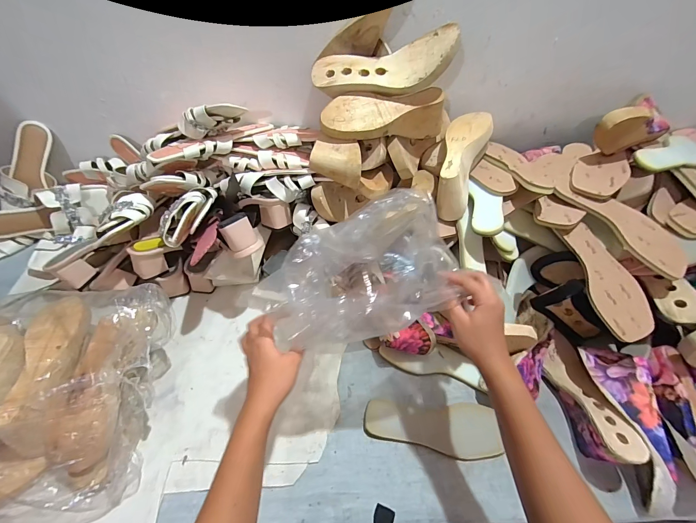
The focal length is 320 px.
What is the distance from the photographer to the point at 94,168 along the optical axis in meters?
0.74

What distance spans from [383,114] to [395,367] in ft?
1.47

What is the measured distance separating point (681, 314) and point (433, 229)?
1.381ft

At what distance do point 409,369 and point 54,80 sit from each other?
902 mm

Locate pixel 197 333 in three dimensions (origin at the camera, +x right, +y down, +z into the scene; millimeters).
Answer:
(-291, 139, 625)

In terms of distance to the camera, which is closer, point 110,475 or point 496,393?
point 496,393

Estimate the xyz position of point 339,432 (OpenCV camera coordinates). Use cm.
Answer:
(-1.4, 28.2, 53.1)

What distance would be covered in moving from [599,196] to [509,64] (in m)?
0.31

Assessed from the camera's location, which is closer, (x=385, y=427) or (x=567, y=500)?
(x=567, y=500)

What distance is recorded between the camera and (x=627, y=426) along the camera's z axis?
50.1 centimetres

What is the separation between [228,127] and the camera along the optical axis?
654mm

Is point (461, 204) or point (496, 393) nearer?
point (496, 393)

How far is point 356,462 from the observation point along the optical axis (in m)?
0.51

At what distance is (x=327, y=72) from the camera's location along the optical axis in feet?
1.78

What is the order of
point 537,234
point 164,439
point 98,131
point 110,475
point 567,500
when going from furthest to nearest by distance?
point 98,131, point 537,234, point 164,439, point 110,475, point 567,500

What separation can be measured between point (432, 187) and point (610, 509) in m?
0.61

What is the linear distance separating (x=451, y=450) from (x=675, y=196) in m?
0.65

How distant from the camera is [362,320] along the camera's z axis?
568 mm

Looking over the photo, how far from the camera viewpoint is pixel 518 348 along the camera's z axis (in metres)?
0.56

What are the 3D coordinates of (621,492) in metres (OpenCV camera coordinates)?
(0.439, 0.371, 0.519)

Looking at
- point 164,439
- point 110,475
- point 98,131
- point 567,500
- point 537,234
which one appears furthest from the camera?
point 98,131

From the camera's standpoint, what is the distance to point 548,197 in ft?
1.98

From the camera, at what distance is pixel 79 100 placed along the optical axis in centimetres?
66.9
